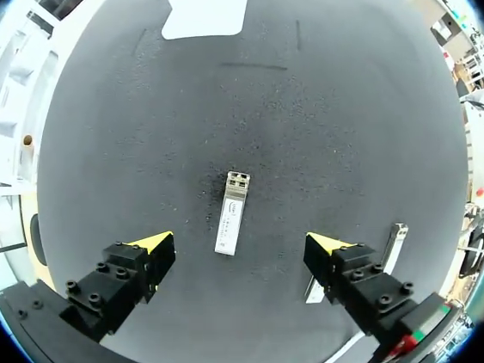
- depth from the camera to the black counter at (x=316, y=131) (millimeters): 123
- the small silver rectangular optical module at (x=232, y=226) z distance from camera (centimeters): 11.7
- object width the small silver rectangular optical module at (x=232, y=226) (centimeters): 1.4
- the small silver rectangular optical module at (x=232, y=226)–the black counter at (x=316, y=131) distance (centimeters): 9.1
